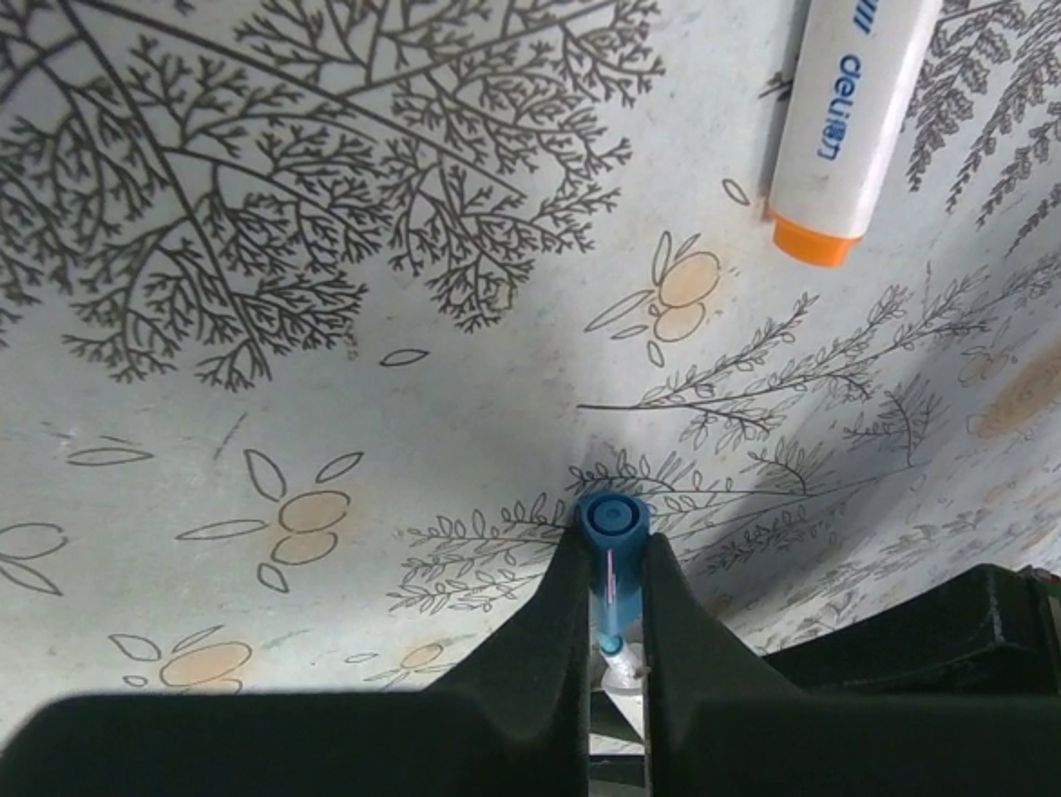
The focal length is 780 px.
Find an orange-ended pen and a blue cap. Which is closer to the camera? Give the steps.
Orange-ended pen: pixel (846, 109), depth: about 8.6 cm
Blue cap: pixel (612, 524), depth: about 14.0 cm
Compare the depths: 8.6 < 14.0
Closer to the camera: orange-ended pen
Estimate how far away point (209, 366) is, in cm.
8.1
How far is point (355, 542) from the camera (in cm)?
11.6
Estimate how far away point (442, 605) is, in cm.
14.4
